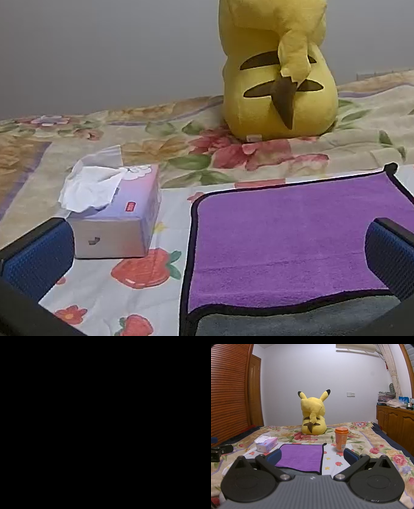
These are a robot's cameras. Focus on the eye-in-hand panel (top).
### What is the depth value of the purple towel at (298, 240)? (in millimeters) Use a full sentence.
The purple towel at (298, 240) has a depth from the camera of 517 mm.

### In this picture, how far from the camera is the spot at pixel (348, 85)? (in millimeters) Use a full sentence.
The estimated depth of the spot at pixel (348, 85) from the camera is 1141 mm.

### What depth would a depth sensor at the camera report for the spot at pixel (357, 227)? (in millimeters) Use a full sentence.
The estimated depth of the spot at pixel (357, 227) from the camera is 524 mm.

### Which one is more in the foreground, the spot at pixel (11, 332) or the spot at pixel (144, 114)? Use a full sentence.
From the camera's viewpoint, the closer of the spot at pixel (11, 332) and the spot at pixel (144, 114) is the spot at pixel (11, 332).

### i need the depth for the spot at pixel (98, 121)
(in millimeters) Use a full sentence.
Relative to the camera, the spot at pixel (98, 121) sits at a depth of 1108 mm.

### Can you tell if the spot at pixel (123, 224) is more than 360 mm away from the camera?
yep

